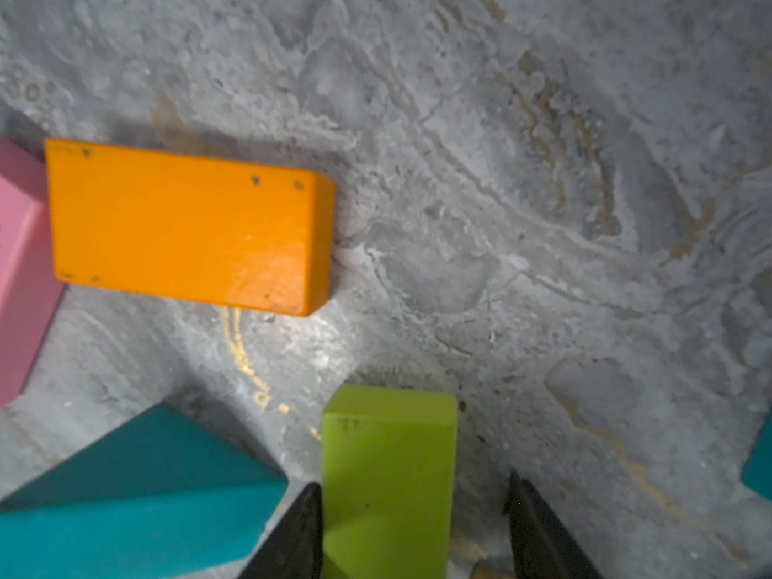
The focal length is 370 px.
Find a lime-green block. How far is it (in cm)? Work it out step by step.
Location: (387, 472)
Endpoints: (323, 507), (451, 511)
Apparent span = √((451 - 323)² + (511 - 507)²) = 128 px
Physical span ≈ 2.7 cm
Distance from the camera = focal length · physical span / apparent span = 370 · 2.7 / 128 = 7.8 cm
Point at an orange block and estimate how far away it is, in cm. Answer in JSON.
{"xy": [186, 227], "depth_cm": 7.8}
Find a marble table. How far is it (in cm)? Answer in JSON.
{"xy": [594, 199], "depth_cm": 8.4}
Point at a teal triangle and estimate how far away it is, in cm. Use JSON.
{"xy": [125, 503], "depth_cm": 7.4}
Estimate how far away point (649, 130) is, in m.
0.081
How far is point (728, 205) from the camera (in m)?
0.082
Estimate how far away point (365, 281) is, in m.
0.090
